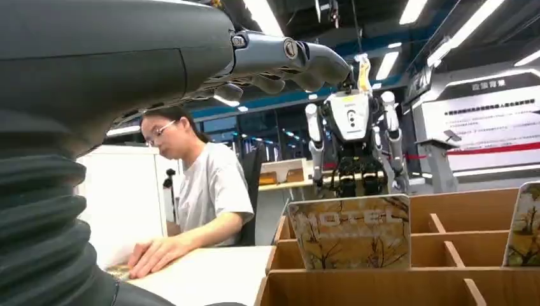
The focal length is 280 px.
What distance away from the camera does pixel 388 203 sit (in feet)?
0.359

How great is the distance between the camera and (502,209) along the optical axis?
153 millimetres

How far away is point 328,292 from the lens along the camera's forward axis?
0.135 meters

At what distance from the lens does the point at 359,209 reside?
0.114m

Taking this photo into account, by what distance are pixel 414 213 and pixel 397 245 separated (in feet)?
0.179

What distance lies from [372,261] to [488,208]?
0.270ft

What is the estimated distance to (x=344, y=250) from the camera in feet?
0.423

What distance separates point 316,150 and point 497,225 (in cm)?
182.6

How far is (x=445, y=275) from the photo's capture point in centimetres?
12.0

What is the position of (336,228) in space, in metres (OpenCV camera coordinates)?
(0.030, 0.033, 0.122)

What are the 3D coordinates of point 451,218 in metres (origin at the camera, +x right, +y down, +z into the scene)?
(0.106, 0.037, 0.160)

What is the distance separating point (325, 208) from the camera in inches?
4.61

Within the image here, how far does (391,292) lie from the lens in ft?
0.413

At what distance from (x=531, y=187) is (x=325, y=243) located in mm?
80

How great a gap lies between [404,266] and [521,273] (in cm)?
4.3

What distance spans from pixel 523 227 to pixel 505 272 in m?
0.022

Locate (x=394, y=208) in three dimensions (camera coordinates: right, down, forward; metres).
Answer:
(0.050, 0.022, 0.110)

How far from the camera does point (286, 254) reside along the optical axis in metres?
0.162
